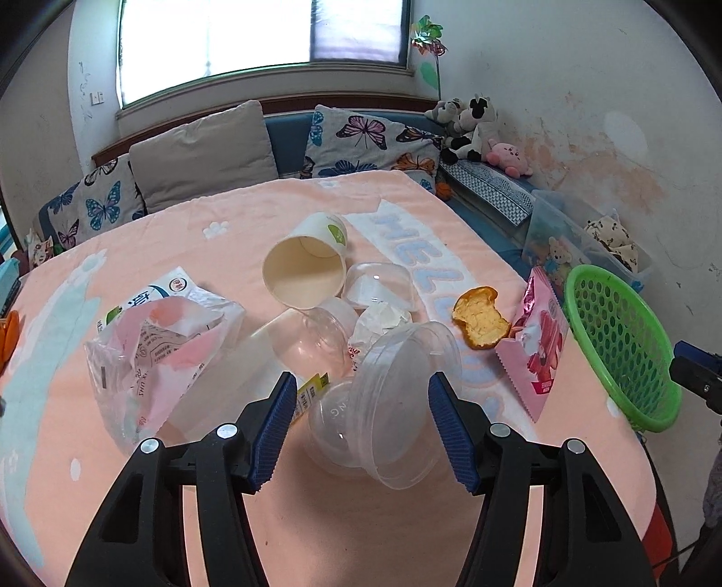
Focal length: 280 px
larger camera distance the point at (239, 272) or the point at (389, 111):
the point at (389, 111)
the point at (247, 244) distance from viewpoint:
31.7 cm
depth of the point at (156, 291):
19.9 cm
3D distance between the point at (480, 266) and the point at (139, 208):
125.2 cm
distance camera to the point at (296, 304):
24.3 cm
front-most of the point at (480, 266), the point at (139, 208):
the point at (480, 266)
